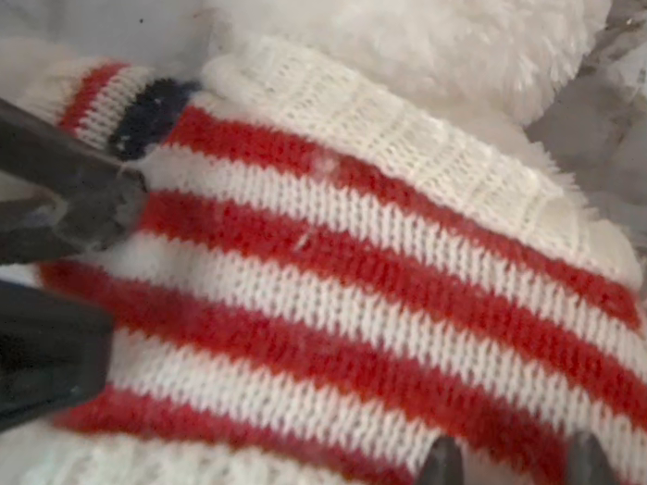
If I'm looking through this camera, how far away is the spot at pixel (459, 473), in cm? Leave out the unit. 9.2
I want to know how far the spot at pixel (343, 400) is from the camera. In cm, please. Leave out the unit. 10.9
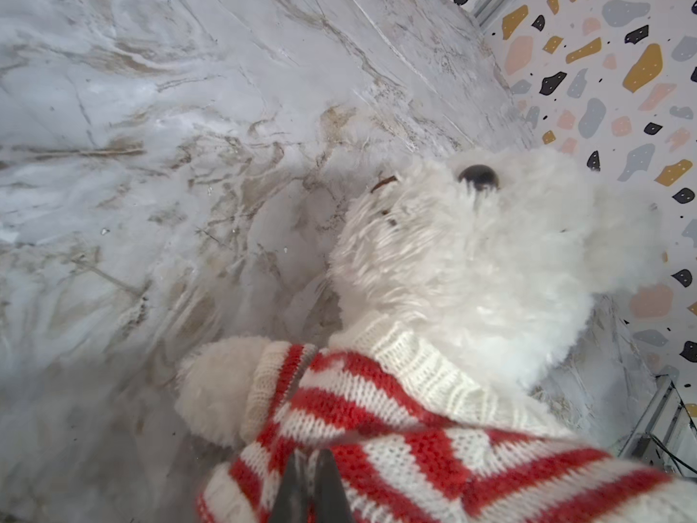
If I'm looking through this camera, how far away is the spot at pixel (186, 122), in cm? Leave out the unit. 20.6
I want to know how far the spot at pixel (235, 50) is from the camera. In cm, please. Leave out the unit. 25.9
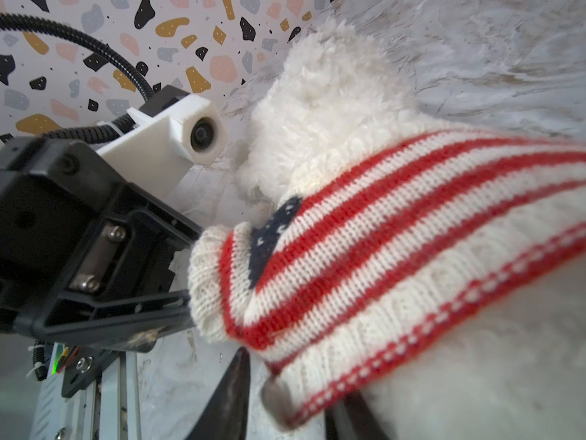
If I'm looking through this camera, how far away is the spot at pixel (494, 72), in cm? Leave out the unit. 21.8
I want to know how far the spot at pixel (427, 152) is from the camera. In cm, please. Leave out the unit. 7.5
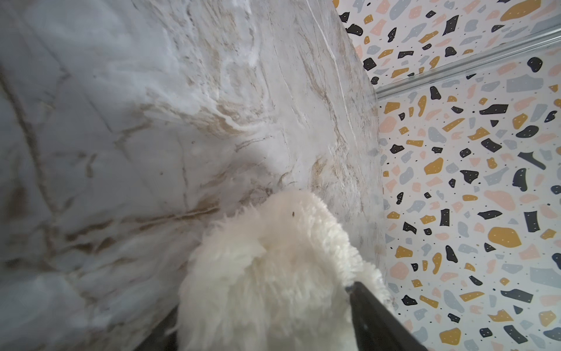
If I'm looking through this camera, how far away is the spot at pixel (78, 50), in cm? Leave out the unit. 9.1
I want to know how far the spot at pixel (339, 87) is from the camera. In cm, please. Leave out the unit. 38.4
